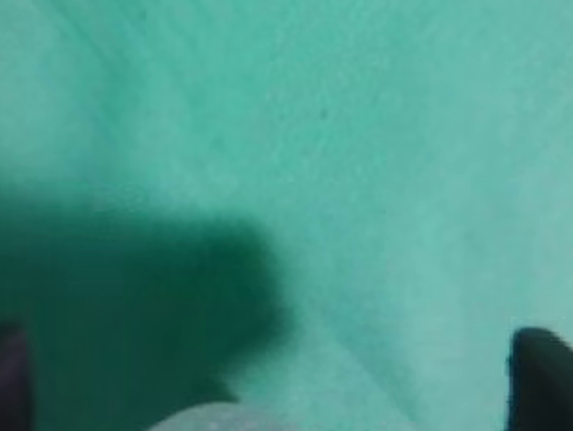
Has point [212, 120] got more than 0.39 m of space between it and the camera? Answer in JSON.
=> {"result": false}
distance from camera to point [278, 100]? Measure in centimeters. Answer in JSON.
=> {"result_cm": 18.3}
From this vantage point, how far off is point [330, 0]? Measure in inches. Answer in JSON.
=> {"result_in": 7.2}
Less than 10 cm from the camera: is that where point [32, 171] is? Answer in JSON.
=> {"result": false}
